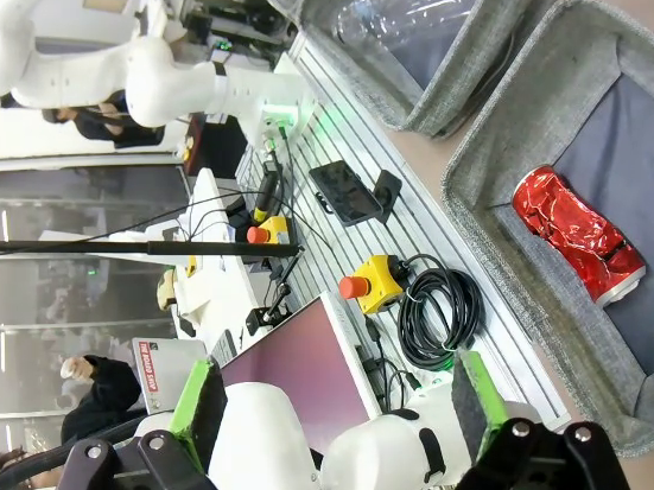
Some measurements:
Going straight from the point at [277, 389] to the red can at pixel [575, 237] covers 31.9 centimetres.
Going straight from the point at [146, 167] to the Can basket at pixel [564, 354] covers 400.4 centimetres.
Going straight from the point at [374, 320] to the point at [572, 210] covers 51.0 centimetres.
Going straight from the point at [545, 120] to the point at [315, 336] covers 59.6 centimetres.
